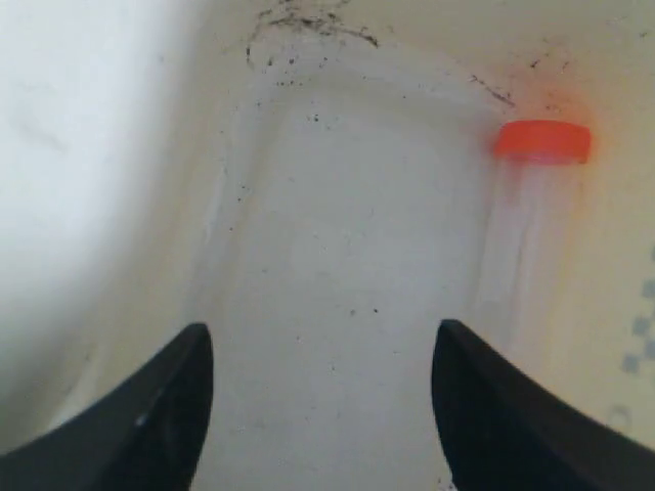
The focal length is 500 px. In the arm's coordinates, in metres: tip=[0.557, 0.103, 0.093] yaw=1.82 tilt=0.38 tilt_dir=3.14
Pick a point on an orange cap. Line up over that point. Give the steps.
Orange cap: at (542, 140)
Spot straight below the gripper: (303, 302)
Error right in the image ≈ 0.097 m
Error up in the image ≈ 0.070 m
Image right, in the arm's axes = (cos(yaw), sin(yaw)) = (cos(1.82), sin(1.82)) = (-0.247, 0.969)
Image up, in the arm's axes = (-sin(yaw), cos(yaw)) = (-0.969, -0.247)
Move = error right · image right + error up · image up = 0.097 · (-0.247, 0.969) + 0.070 · (-0.969, -0.247) = (-0.092, 0.077) m
New position = tip + move = (0.557, 0.103) + (-0.092, 0.077) = (0.465, 0.180) m
Length of the move = √((-0.092)² + 0.077²) = 0.120 m
Lined up before the move (within 0.02 m)? 0.120 ≥ 0.02, so no
